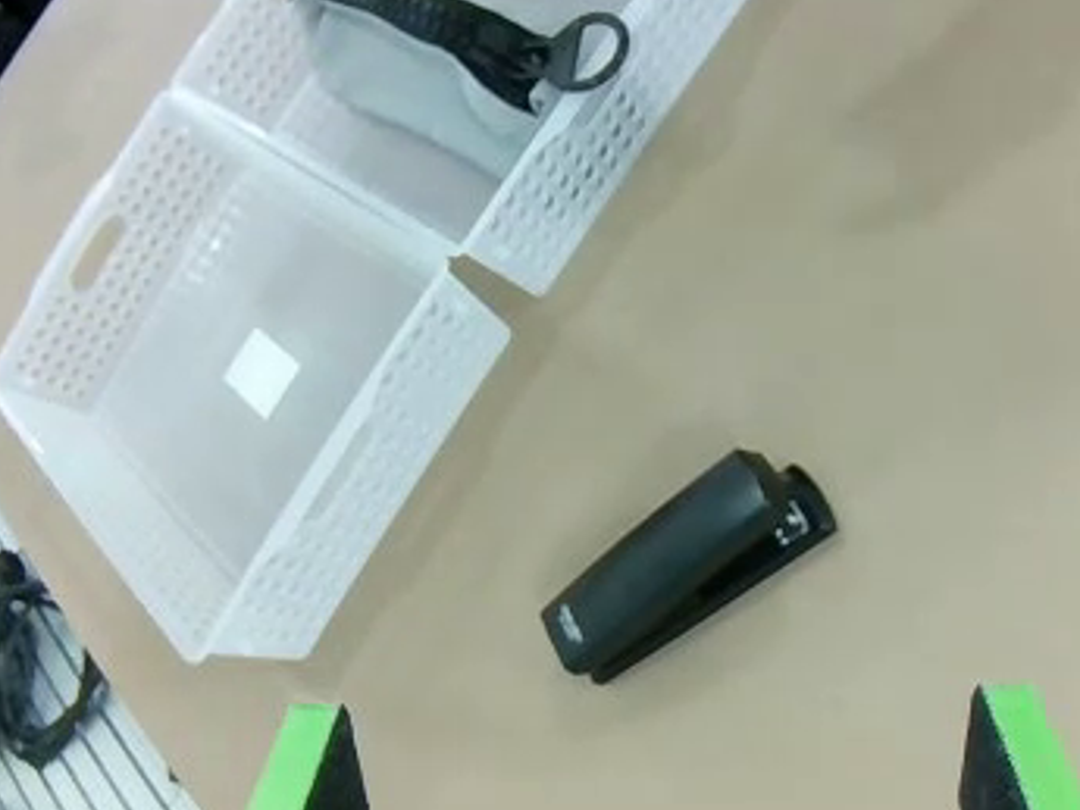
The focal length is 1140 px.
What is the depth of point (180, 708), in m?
0.563
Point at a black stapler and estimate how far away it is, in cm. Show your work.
Position in the image: (746, 517)
Opposite edges: (554, 646), (809, 476)
Size in the image = √((809 - 554)² + (646 - 476)²) = 306 px
True size ≈ 12.1 cm
Depth = focal length × true size / size in the image = 1140 × 12.1 / 306 = 45.1 cm
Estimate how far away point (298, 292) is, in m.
0.619
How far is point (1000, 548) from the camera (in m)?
0.412
